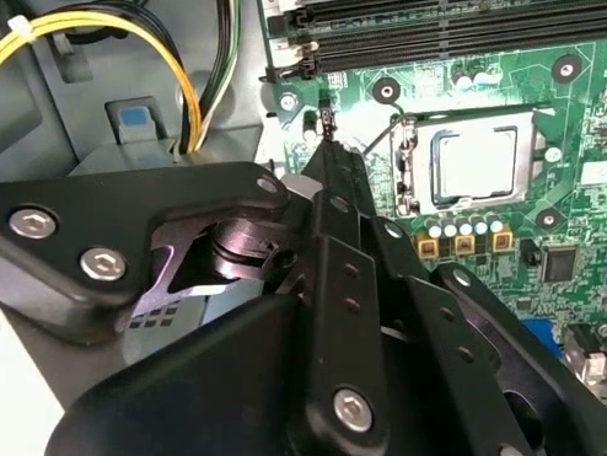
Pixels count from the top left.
Tell me whether the cpu near <476, 164> is closer to the camera than the spot at pixel <526, 376>. Yes or no? no
Which is the more distant of the spot at pixel <408, 178> and the spot at pixel <48, 339>? the spot at pixel <408, 178>
Does the camera see the spot at pixel <251, 266> from a shorter distance than the spot at pixel <365, 427>? Yes or no? no
Depth reading at the spot at pixel <49, 390>? about 0.064 m
